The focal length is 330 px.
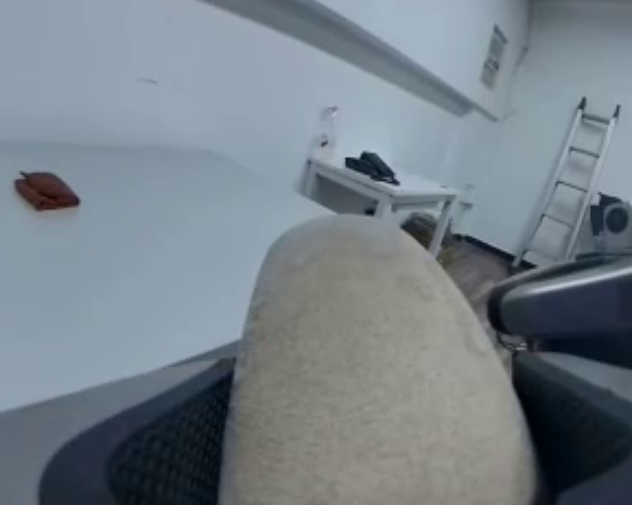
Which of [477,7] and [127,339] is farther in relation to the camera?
[477,7]

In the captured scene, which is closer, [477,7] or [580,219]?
[477,7]

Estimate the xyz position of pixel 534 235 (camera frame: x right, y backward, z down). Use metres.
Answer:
(2.041, -2.664, -0.126)

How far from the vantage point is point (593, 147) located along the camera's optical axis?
2155 millimetres

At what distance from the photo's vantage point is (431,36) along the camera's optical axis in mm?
1572

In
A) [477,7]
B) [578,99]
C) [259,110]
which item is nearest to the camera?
[259,110]

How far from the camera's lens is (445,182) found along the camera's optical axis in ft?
8.671

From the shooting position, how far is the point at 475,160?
2811mm

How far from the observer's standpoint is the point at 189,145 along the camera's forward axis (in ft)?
3.989

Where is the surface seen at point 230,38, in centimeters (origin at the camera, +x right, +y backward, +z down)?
(-35.4, -110.7, -79.1)

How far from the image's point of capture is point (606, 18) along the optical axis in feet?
5.808

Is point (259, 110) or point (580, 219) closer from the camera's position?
point (259, 110)

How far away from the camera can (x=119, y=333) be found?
35.4cm

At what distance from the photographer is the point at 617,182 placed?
2072mm

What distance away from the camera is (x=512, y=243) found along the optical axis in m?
2.833

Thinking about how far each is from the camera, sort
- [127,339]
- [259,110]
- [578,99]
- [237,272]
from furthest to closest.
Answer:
[578,99] → [259,110] → [237,272] → [127,339]

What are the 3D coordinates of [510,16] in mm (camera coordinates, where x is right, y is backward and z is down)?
(1553, -2006, -1979)

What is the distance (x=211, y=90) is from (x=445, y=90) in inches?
65.72

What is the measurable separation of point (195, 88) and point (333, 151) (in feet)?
2.474

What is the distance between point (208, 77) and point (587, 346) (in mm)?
1341

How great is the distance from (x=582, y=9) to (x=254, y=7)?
120.31 inches

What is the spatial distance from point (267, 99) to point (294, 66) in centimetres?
19.2

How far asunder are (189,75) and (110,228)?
79.5 centimetres
